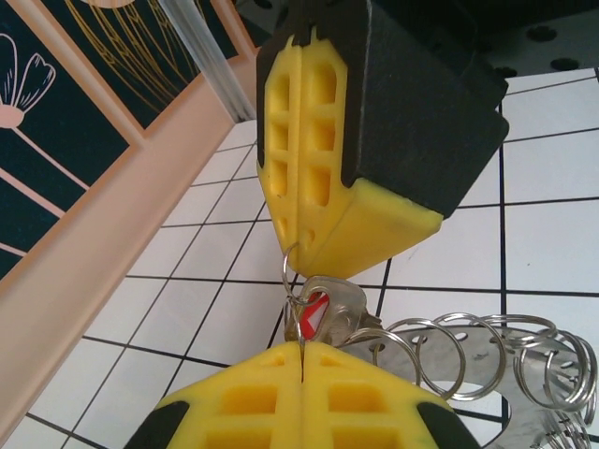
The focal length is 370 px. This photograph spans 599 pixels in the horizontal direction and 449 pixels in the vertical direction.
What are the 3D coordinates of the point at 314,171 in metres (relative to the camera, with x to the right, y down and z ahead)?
(0.004, -0.014, 0.098)

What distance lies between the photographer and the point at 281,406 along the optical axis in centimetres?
6.3

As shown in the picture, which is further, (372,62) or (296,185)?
(296,185)

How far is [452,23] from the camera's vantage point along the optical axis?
94mm

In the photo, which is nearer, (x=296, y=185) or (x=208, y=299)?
(x=296, y=185)

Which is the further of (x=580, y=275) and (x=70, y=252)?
(x=70, y=252)

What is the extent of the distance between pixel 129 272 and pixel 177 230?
94 millimetres

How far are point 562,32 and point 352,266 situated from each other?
7.7 centimetres

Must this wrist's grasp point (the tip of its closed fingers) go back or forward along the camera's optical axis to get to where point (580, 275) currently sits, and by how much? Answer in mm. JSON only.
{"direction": "forward", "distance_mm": 187}

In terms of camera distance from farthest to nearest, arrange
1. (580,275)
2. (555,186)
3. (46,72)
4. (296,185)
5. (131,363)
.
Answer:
(46,72) → (131,363) → (555,186) → (580,275) → (296,185)

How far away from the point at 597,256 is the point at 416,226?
27.8cm

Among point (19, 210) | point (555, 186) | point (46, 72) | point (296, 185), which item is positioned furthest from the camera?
point (46, 72)

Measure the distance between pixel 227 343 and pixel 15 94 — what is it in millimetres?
433

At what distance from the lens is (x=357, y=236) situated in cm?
9.4

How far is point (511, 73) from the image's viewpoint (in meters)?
0.110

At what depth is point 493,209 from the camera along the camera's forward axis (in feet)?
1.173

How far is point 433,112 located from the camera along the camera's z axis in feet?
0.283

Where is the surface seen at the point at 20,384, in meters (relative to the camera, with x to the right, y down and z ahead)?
(-0.350, 0.200, 0.463)

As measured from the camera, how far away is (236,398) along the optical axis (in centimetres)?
7.2

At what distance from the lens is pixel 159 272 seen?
0.523 meters

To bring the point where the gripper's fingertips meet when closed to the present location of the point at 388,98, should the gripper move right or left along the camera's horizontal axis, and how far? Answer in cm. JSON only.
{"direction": "right", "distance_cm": 1.8}

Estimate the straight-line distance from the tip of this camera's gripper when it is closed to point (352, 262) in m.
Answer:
0.030

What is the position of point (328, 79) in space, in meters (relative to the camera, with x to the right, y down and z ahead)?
(0.008, -0.036, 0.091)

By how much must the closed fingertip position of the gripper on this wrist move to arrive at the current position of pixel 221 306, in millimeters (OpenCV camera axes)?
(-89, 57, 330)

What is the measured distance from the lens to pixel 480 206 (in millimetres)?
366

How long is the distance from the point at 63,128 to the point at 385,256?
579 mm

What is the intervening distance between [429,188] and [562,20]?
0.048 metres
